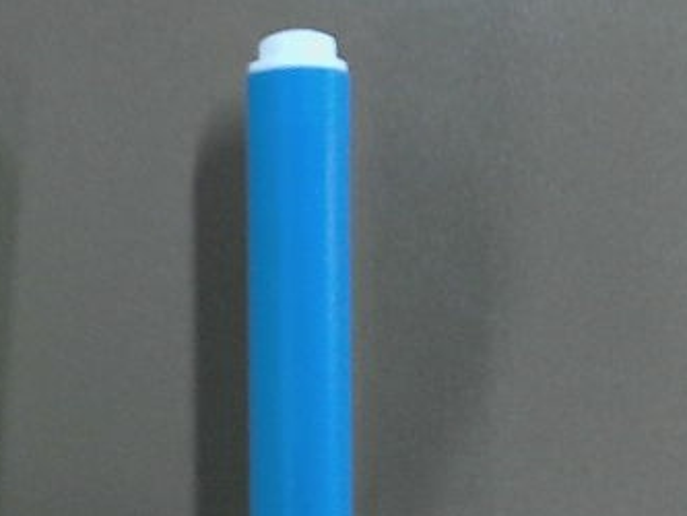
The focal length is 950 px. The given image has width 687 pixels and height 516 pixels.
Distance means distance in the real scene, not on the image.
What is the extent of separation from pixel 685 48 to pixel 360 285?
7.1cm

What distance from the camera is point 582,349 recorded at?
0.175 metres

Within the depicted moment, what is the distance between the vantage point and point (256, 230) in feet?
0.457

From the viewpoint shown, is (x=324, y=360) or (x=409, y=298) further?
(x=409, y=298)

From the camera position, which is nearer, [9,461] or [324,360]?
[324,360]

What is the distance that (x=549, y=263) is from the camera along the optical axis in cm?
17.4

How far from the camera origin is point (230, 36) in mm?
163

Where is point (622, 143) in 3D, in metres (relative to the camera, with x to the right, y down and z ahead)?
(0.049, -0.020, 0.174)

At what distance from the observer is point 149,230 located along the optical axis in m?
0.163

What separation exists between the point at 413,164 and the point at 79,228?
2.34 inches

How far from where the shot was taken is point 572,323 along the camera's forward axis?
0.175 m

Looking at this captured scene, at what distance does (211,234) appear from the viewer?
0.541ft

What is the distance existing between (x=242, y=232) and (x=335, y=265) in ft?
0.104

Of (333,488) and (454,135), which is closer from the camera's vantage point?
(333,488)

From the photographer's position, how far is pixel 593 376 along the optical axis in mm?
176

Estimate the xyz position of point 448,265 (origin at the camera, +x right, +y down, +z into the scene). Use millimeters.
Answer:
(18, 1, 171)

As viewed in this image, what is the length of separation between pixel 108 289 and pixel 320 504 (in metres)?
0.052

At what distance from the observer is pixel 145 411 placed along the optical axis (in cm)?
16.5

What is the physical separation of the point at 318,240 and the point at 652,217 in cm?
7.0

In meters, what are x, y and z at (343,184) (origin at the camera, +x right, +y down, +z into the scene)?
(0.000, -0.011, 0.140)
